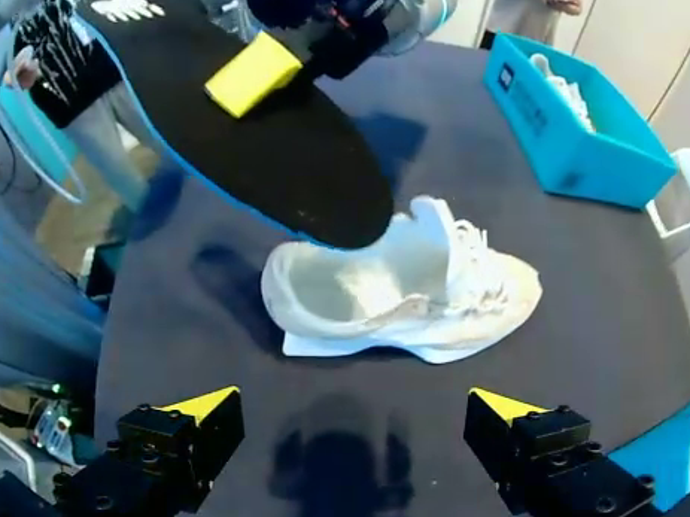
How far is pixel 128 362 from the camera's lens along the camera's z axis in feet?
0.981

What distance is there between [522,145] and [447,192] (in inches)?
8.59

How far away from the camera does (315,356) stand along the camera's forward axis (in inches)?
12.24

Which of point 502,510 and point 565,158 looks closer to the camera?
point 502,510

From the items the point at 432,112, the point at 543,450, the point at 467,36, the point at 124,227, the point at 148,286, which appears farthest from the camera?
the point at 467,36

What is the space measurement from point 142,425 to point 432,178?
1.462ft

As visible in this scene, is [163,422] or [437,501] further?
[437,501]

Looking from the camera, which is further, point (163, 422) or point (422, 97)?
point (422, 97)

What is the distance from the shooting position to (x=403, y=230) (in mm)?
260

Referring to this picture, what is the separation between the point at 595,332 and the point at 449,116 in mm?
437

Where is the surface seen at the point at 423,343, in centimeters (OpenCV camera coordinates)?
(7.2, 7.7, 27.3)

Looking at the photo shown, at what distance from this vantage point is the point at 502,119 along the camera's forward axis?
52.5 cm

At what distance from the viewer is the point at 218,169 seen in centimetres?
11.2

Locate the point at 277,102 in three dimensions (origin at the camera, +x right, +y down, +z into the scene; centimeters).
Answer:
(-3.5, -8.1, 14.5)

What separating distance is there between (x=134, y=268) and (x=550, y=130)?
65.0 centimetres

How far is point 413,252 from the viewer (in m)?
0.266

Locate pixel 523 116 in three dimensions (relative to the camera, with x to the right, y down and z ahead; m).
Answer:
(0.319, -0.263, 0.460)

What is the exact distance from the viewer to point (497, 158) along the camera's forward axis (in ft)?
1.523

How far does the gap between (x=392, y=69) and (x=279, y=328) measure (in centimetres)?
59.9

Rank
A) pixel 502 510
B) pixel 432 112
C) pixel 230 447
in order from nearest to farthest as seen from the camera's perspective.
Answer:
pixel 230 447
pixel 502 510
pixel 432 112

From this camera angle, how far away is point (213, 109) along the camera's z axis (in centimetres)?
11.8

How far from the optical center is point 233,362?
30.6cm

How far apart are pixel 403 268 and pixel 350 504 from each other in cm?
23.6
